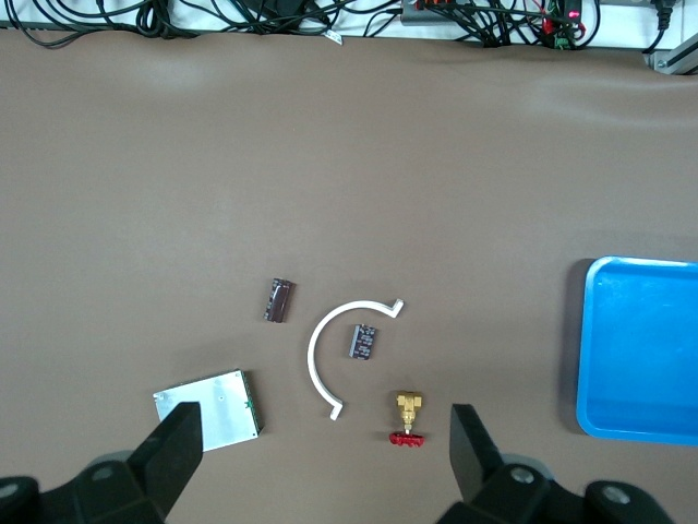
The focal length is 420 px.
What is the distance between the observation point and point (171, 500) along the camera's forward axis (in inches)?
4.95

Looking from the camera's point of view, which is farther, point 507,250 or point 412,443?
point 507,250

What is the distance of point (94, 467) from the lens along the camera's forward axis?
0.105 meters

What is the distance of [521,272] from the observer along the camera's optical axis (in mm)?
640

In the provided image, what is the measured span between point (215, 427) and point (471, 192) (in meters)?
0.509

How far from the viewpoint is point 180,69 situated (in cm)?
64.7

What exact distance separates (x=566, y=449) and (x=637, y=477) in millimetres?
115

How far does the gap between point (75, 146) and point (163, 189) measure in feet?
0.495

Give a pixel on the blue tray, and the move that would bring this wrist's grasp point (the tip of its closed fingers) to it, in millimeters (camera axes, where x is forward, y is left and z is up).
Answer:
(644, 349), offset (470, -452, -64)

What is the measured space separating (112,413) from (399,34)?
72.5 cm

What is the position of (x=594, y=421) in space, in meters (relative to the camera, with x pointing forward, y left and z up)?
(0.615, -0.356, -0.228)

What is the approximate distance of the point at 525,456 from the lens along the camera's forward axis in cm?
63.2

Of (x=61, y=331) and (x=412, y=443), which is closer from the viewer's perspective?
(x=412, y=443)

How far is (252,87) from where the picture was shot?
646mm

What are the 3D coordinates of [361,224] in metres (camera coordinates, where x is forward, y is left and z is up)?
(0.641, -0.014, 0.064)

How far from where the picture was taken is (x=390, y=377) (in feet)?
2.081

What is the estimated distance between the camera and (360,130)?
64.6cm
